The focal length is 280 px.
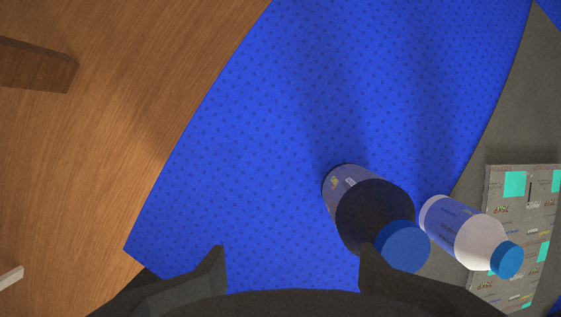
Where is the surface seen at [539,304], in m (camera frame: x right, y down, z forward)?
(0.477, 0.268, 0.313)

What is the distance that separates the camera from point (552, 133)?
284 millimetres

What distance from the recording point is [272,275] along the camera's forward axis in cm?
31.8

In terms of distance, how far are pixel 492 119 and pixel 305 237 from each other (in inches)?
10.99

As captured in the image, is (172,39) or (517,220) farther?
(172,39)

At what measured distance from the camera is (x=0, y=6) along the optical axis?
99.8 centimetres

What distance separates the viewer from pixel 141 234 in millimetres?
319

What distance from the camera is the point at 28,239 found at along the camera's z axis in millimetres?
1140

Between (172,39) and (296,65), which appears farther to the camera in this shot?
(172,39)

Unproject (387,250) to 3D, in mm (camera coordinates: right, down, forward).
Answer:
(56, 48, 135)

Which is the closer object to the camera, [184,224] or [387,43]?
[387,43]

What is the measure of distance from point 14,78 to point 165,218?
1.007m

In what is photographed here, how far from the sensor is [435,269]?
30.9 centimetres

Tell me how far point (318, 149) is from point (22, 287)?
217.3 centimetres

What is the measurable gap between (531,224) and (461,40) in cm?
27.8

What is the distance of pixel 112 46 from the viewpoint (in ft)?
3.332

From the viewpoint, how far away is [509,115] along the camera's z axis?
0.935 feet
